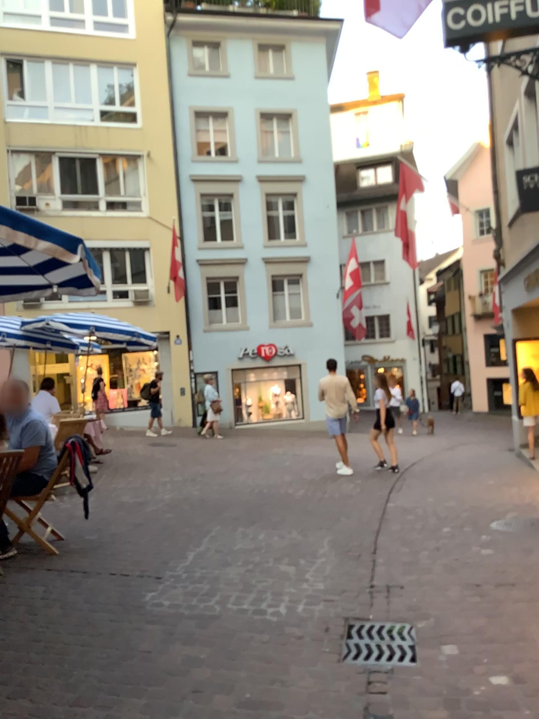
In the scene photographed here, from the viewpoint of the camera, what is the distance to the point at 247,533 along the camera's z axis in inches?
192

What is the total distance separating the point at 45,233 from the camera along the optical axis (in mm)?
2734

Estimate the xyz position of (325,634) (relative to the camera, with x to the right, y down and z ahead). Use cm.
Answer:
(30, 150, 312)

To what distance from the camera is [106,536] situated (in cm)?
486

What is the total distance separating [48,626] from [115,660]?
1.93ft

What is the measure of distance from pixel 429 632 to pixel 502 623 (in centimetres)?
39

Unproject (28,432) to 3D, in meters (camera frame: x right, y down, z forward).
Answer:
(-1.85, 0.62, 4.55)

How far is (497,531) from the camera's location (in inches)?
183

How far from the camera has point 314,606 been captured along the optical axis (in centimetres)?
348

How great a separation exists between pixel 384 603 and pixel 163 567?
1565 millimetres

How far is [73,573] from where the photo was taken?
13.2 ft

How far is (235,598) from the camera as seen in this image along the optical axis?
3.60m

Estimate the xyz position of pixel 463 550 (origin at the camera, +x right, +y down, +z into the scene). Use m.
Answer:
(1.42, 1.44, 4.29)

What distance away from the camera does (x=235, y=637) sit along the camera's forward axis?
309cm

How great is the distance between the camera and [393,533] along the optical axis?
15.7ft
